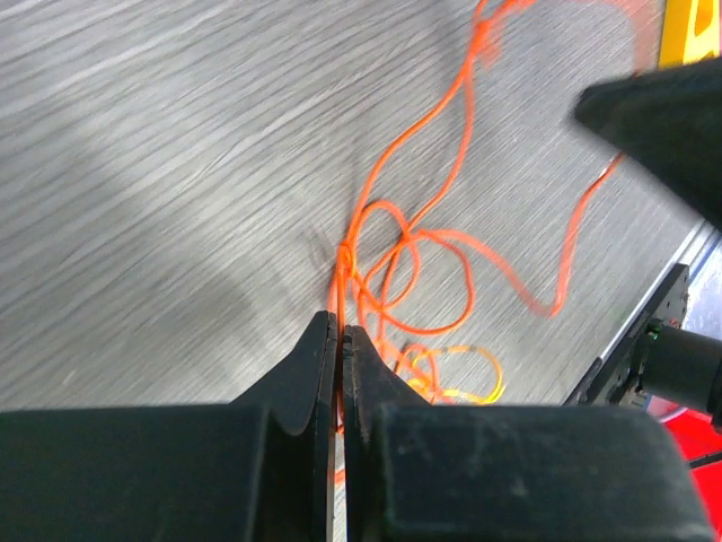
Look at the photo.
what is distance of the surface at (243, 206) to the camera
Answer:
15.3 cm
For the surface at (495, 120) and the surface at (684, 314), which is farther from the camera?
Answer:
the surface at (684, 314)
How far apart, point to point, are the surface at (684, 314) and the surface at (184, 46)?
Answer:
53.2 cm
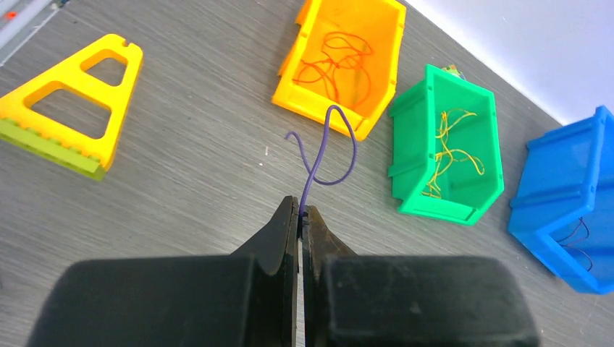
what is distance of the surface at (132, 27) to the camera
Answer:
32.8 cm
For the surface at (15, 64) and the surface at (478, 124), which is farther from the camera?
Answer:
the surface at (478, 124)
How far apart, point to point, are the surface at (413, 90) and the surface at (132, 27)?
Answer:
34.0 cm
